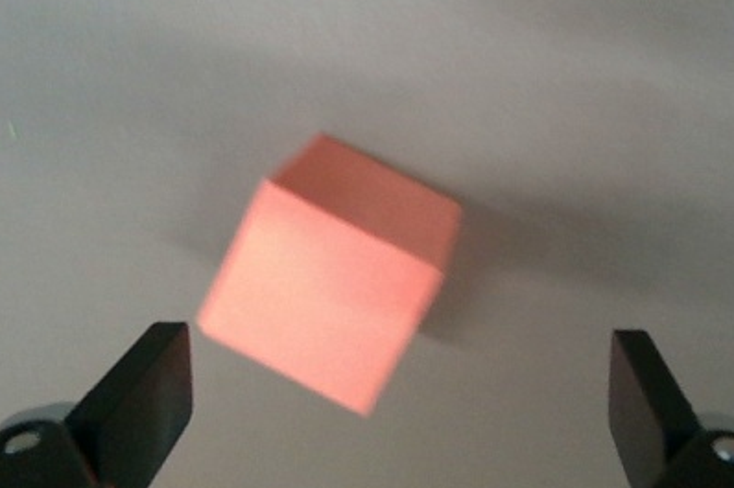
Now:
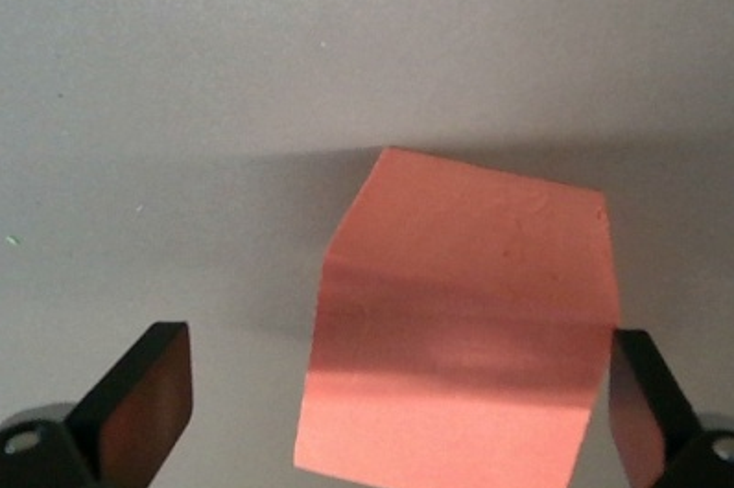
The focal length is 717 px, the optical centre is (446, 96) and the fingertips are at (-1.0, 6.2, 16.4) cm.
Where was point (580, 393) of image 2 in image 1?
[405, 319]
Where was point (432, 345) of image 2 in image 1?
[318, 263]
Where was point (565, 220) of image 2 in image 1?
[430, 213]
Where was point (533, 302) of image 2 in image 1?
[392, 250]
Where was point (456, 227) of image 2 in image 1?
[356, 195]
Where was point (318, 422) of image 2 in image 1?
[225, 301]
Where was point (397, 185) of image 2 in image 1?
[322, 157]
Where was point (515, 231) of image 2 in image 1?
[394, 209]
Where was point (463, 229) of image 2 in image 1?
[360, 198]
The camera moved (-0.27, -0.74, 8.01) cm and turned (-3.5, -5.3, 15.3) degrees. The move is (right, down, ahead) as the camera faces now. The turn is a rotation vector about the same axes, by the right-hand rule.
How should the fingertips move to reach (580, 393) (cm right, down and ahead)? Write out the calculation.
Match in image 1: (405, 319)
Lens distortion: small
Without the rotation = (405, 319) rotated by (3.5, 5.3, -15.3) degrees = (524, 267)
Shift in y = 267 − 393 = -126 px
Pixels from centre = 267 − 96 = 171 px
Depth = (focal length × move down − pixels from centre × move ahead) ÷ shift = (717 × (-0.74) − 171 × 8.01) ÷ (-126) = (-530.58 − 1369.71) ÷ (-126) = -1900.29 ÷ (-126) = 15.1 cm
Right of the camera = (x − centre x) × depth ÷ focal length = (580 − 446) × 15.1 ÷ 717 = 2.8 cm
Down from the camera = (y − centre y) × depth ÷ focal length = (393 − 96) × 15.1 ÷ 717 = 6.3 cm
Offset = (right, down, depth) − fingertips = (2.8, 6.3, 15.1) − (-1.0, 6.2, 16.4) = (3.8, 0.1, -1.3) cm
Between the fingers? maybe
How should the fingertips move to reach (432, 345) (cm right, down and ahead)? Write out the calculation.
Match in image 1: (318, 263)
Lens distortion: small
Without the rotation = (318, 263) rotated by (3.5, 5.3, -15.3) degrees = (428, 235)
Shift in y = 235 − 345 = -110 px
Pixels from centre = 235 − 96 = 139 px
Depth = (focal length × move down − pixels from centre × move ahead) ÷ shift = (717 × (-0.74) − 139 × 8.01) ÷ (-110) = (-530.58 − 1113.39) ÷ (-110) = -1643.97 ÷ (-110) = 14.9 cm
Right of the camera = (x − centre x) × depth ÷ focal length = (432 − 446) × 14.9 ÷ 717 = -0.3 cm
Down from the camera = (y − centre y) × depth ÷ focal length = (345 − 96) × 14.9 ÷ 717 = 5.2 cm
Offset = (right, down, depth) − fingertips = (-0.3, 5.2, 14.9) − (-1.0, 6.2, 16.4) = (0.7, -1.0, -1.5) cm
Between the fingers? maybe
